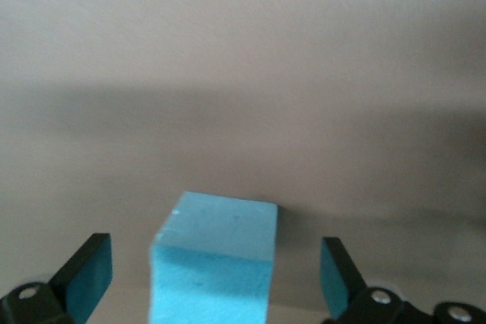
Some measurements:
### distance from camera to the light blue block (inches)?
6.6 inches

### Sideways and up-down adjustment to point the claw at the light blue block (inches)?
0.0 inches left, 0.2 inches down

